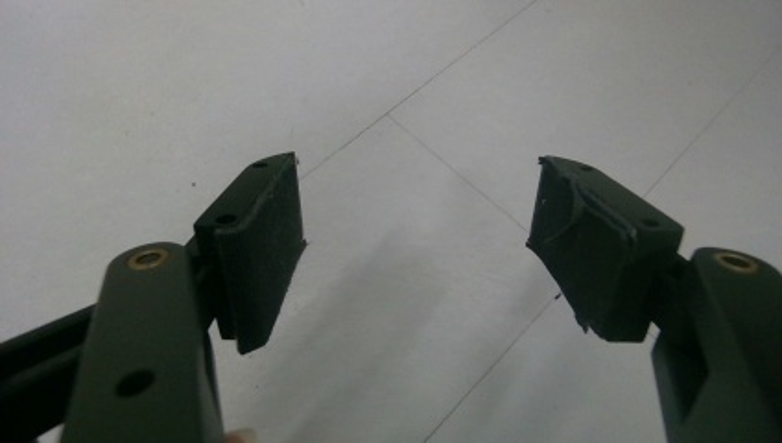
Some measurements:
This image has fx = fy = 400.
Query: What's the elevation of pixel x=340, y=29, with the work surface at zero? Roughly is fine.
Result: 0 millimetres
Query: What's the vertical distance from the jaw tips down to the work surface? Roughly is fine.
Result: 33 millimetres
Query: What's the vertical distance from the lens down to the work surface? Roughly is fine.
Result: 129 millimetres
